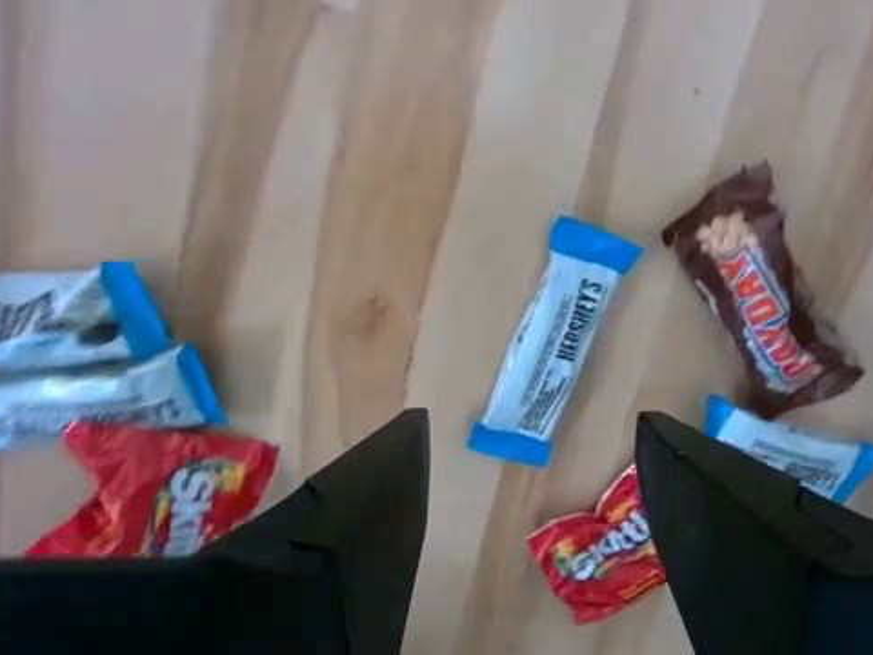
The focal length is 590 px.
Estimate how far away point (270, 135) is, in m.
0.194
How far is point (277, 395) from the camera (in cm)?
22.0
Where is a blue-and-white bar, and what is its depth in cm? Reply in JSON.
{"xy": [553, 341], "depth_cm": 21.5}
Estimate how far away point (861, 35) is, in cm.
21.0
